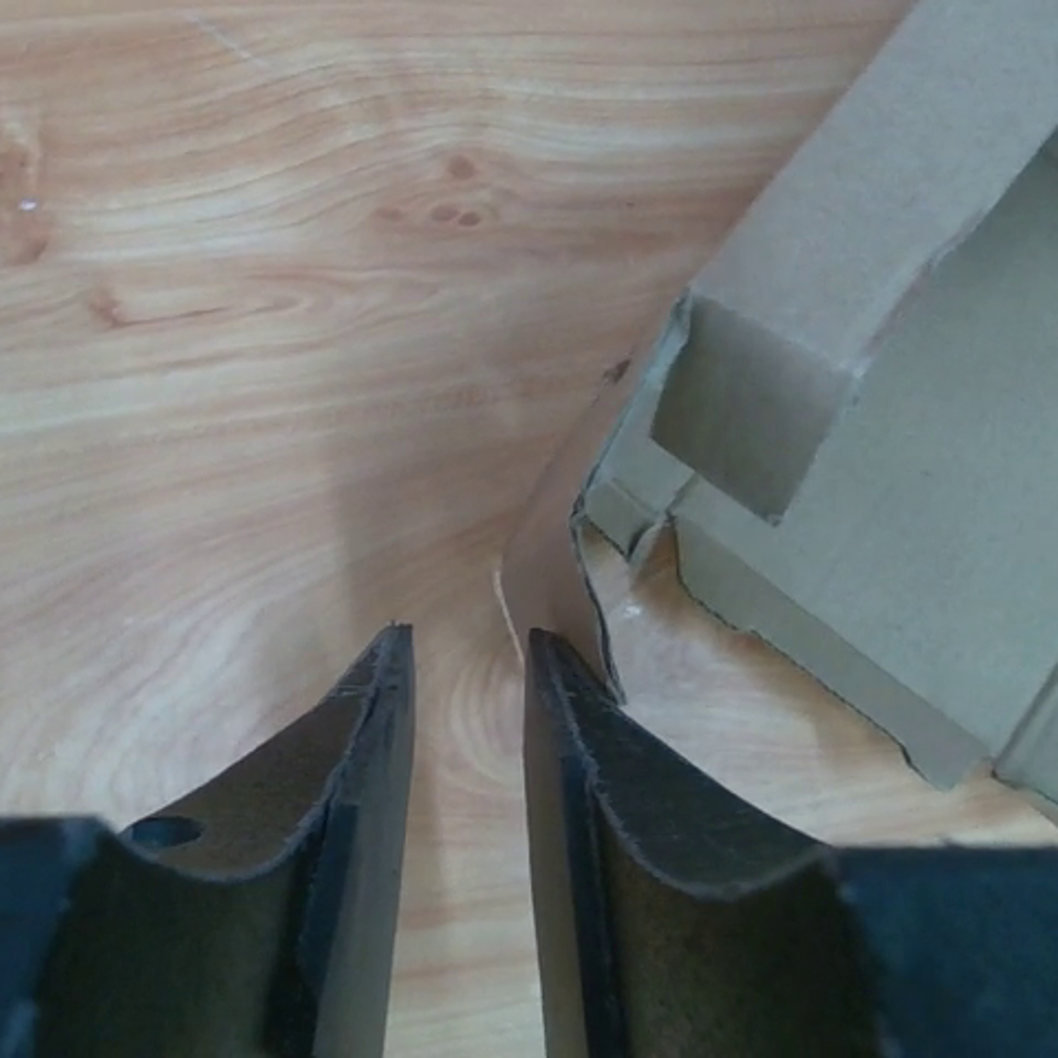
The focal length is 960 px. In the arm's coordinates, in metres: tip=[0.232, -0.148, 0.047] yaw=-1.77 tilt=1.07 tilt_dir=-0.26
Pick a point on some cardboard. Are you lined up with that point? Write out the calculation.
Cardboard: at (1006, 567)
Going straight down, the gripper lands at: (444, 661)
Error right in the image: about 0.120 m
Error up in the image: about 0.021 m
Image right, in the arm's axes = (cos(yaw), sin(yaw)) = (cos(-1.77), sin(-1.77)) = (-0.198, -0.980)
Image up, in the arm's axes = (-sin(yaw), cos(yaw)) = (0.980, -0.198)
Move = error right * image right + error up * image up = 0.120 * (-0.198, -0.980) + 0.021 * (0.980, -0.198) = (-0.003, -0.122) m
Target = tip + move = (0.232, -0.148) + (-0.003, -0.122) = (0.229, -0.270) m
Distance to move = sqrt((-0.003)^2 + (-0.122)^2) = 0.122 m
Lined up (within 0.02 m)? 0.122 >= 0.02, so no
